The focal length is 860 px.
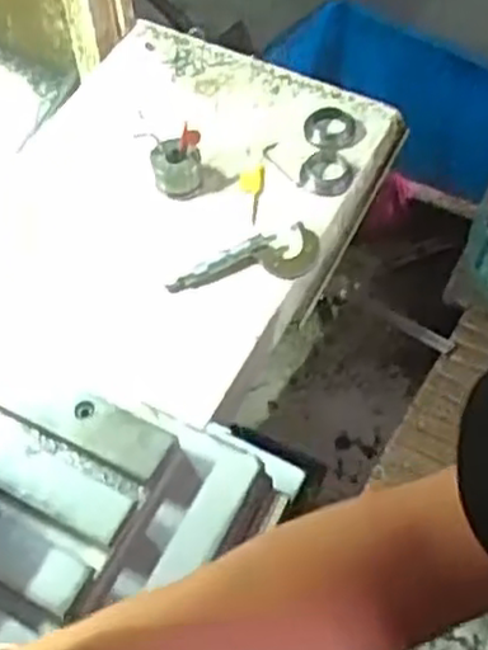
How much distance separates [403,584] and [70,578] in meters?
0.228

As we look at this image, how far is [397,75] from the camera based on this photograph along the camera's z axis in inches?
63.43

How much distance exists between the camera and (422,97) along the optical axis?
161.7cm

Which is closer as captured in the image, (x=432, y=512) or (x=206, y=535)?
(x=432, y=512)

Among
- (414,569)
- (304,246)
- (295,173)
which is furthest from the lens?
(295,173)

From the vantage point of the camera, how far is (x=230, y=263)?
30.74 inches

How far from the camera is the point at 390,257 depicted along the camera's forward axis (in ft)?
3.412

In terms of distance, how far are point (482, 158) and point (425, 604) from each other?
1.477 m

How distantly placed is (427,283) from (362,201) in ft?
0.663

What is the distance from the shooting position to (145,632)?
475mm

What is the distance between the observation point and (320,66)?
165.5cm

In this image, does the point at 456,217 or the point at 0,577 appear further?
the point at 456,217

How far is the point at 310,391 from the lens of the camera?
97.0 cm

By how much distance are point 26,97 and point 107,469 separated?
2.617ft

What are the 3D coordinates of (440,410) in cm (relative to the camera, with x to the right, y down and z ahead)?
(18.7, 8.1, 82.3)

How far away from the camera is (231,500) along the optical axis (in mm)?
616

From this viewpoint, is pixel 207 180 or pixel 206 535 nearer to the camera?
pixel 206 535

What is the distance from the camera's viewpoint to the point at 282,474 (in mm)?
677

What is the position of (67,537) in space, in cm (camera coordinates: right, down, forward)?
(-11.7, 14.1, 58.7)

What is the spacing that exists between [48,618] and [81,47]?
0.689 meters

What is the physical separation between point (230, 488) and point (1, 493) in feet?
0.519

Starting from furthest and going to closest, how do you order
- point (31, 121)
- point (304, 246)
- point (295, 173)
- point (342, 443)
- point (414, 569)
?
point (31, 121), point (342, 443), point (295, 173), point (304, 246), point (414, 569)

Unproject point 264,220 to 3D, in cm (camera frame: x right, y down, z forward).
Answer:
(2.0, -10.0, 81.5)
